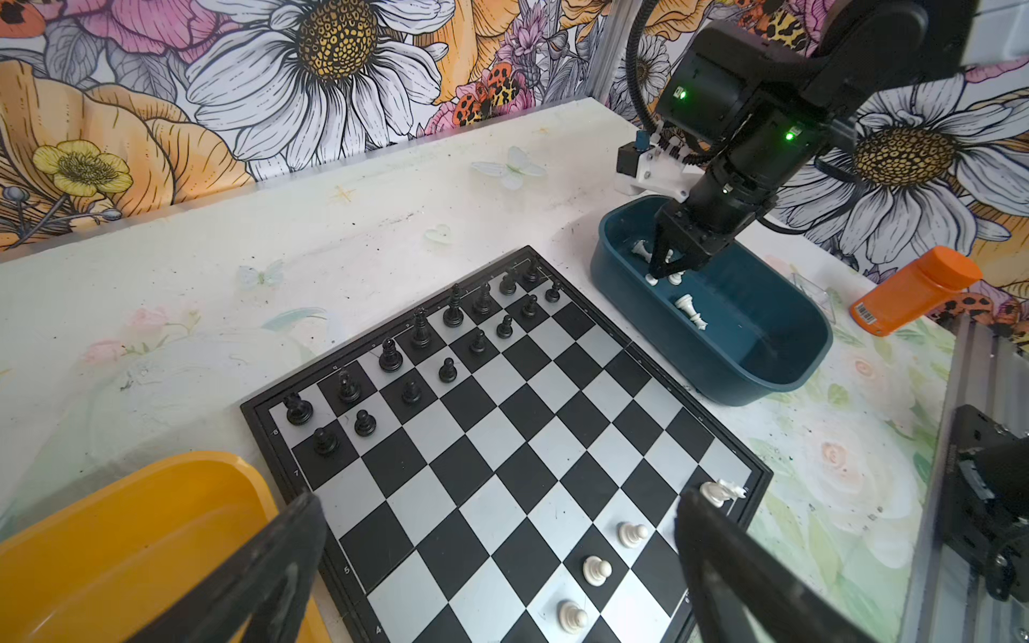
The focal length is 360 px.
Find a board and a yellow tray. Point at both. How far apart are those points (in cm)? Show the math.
Board: pixel (494, 480), depth ≈ 27.7 cm
Yellow tray: pixel (98, 568), depth ≈ 21.4 cm
Gap across the image ≈ 23.4 cm
Depth gap = 27.7 - 21.4 = 6.3 cm
Straight-line distance = √(gap across the image² + depth gap²) = √(23.4² + 6.3²) = 24.2 cm
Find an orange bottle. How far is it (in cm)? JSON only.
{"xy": [891, 309], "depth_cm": 46.3}
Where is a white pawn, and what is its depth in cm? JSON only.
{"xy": [595, 568], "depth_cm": 25.0}
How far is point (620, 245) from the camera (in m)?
0.488
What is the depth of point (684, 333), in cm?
35.7
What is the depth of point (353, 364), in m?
0.314
